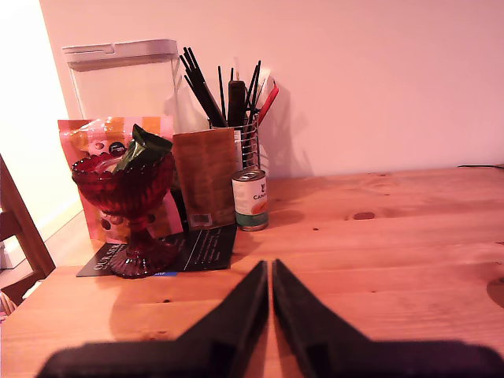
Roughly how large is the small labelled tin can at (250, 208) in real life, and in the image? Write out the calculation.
Real size ≈ 9.5 cm
Edge pixels: (248, 169), (252, 230)
Apparent size = √((252 − 248)² + (230 − 169)²) = 61 px
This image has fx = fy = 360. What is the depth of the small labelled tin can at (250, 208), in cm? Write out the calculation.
Depth = focal length × real size ÷ apparent size = 360 × 9.5 ÷ 61 = 56.1 cm
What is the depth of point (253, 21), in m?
0.68
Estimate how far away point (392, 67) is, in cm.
69.5
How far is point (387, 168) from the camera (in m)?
0.78
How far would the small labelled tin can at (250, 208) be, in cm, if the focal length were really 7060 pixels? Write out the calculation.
Depth = focal length × real size ÷ apparent size = 7060 × 9.5 ÷ 61 = 1099.5 cm
